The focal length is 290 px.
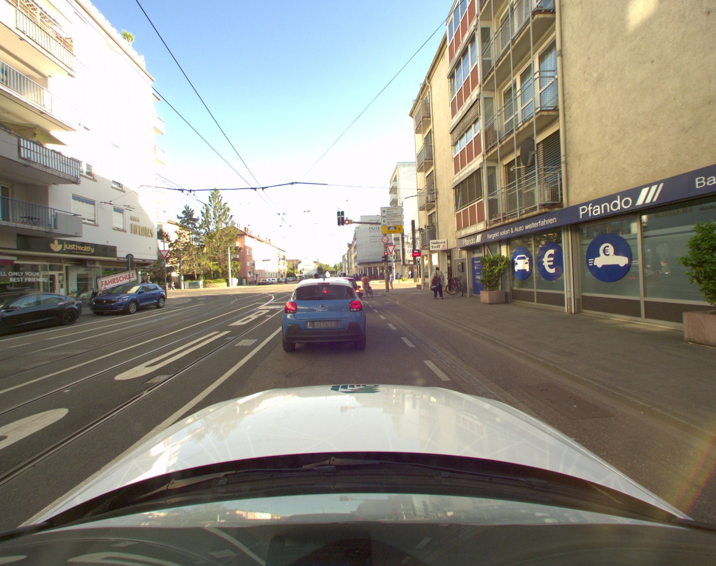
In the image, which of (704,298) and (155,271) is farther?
(155,271)

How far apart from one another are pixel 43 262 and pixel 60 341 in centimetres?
1135

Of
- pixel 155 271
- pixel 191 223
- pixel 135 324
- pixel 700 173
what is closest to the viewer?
pixel 700 173

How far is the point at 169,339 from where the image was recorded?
295 inches

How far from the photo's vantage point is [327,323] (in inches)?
222

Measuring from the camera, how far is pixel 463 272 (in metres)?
15.7

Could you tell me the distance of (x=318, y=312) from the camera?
568cm

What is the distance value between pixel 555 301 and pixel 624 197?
3.80 metres

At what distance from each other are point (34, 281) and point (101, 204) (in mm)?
5879

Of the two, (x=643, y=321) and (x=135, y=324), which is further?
(x=135, y=324)

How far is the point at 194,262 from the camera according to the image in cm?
6734

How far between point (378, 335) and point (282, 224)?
51.6 ft

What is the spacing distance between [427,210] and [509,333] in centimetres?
1572

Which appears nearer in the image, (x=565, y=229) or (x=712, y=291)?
(x=712, y=291)

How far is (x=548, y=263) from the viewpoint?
30.8 feet

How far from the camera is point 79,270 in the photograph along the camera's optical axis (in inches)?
735

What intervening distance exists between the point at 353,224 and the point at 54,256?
18.0 m

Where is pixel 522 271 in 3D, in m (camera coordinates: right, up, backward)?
(5.95, 0.41, -10.80)

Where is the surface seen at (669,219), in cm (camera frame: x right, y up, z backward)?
(902, 183, -869)

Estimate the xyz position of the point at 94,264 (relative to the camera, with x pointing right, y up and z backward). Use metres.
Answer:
(-16.68, 1.20, -18.16)

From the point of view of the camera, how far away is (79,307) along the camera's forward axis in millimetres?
12284

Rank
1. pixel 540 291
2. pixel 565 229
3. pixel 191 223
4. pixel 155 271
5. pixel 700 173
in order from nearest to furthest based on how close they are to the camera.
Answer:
pixel 700 173, pixel 565 229, pixel 540 291, pixel 191 223, pixel 155 271

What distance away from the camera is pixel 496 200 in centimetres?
1104
